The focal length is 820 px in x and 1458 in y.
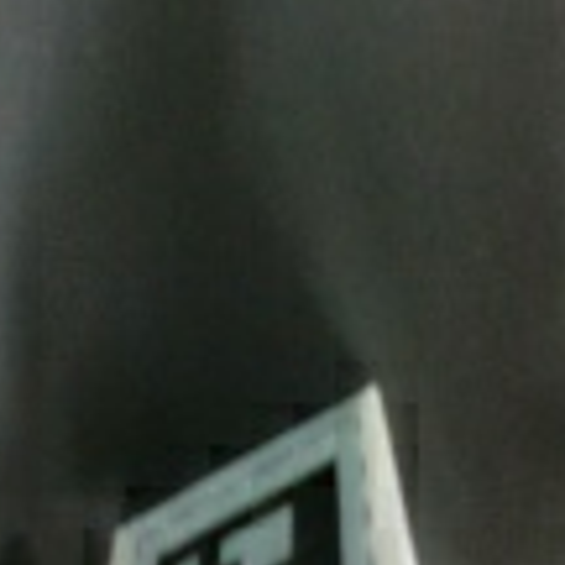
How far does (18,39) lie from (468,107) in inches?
1.76

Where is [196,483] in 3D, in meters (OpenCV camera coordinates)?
(-0.009, 0.012, 0.091)

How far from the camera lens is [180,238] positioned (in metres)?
0.085

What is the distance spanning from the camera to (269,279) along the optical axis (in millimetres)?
86

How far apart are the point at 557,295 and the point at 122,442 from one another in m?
0.047

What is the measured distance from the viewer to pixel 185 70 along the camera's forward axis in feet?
0.267

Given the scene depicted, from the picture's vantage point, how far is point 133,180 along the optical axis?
0.275 feet

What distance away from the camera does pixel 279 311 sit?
0.087 metres

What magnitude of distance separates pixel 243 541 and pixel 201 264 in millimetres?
16

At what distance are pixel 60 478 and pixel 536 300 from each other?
0.052 metres

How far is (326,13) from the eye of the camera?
0.080m

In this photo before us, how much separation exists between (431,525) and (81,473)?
3.9 cm

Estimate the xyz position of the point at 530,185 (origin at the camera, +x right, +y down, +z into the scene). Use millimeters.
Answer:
(25, -6, 83)

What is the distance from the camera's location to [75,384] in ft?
0.291

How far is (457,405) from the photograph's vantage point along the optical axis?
0.292 feet

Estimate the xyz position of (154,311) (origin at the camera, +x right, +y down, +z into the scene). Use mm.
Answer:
(-14, 2, 87)

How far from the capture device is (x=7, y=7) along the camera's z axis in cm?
8.0
